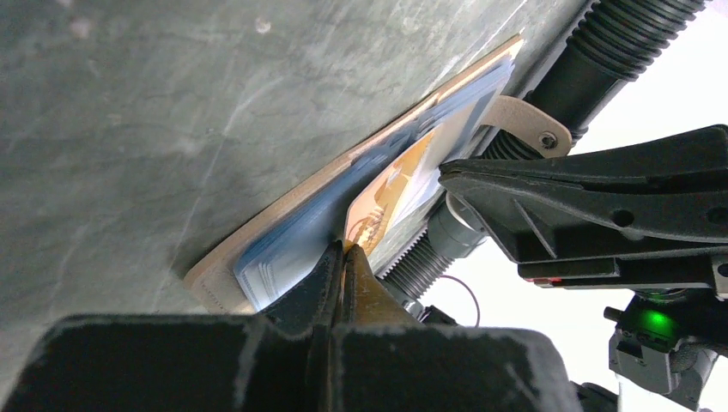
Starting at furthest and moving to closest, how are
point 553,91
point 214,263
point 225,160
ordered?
point 553,91 → point 214,263 → point 225,160

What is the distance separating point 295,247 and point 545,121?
0.147 meters

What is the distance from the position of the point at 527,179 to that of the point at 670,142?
68 mm

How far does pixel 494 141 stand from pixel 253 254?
20.5 cm

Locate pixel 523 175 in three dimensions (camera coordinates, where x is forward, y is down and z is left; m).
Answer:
(0.174, -0.015, -0.075)

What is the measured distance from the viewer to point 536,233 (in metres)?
0.191

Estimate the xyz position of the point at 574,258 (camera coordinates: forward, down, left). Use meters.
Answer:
(0.191, 0.026, -0.110)

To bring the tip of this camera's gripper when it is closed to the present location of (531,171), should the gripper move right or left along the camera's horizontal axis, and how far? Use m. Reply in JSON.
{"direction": "right", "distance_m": 0.085}

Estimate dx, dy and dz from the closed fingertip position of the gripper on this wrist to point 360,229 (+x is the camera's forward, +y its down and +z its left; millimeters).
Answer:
(5, -9, -5)

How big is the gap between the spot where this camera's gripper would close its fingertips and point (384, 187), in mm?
30

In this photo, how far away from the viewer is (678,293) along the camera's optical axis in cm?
22.8

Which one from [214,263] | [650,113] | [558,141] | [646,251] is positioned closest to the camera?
[214,263]

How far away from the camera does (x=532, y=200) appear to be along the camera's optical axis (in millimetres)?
177

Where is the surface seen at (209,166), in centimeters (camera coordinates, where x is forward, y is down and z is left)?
(7.3, -0.8, 3.0)

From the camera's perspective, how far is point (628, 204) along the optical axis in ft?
0.528

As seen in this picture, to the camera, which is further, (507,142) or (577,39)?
(507,142)

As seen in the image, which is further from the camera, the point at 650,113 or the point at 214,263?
the point at 650,113

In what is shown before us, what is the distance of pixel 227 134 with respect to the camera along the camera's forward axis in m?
0.070

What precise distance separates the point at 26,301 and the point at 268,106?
2.13 inches

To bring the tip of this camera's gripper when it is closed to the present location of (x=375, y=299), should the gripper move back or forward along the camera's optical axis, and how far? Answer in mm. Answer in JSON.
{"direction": "back", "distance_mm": 60}

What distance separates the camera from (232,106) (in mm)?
66

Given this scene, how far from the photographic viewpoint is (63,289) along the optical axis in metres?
0.067

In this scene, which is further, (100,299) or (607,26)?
(607,26)

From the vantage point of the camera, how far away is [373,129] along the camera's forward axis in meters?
0.118

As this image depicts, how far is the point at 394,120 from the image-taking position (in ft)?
0.410

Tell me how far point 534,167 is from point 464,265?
79.2 cm
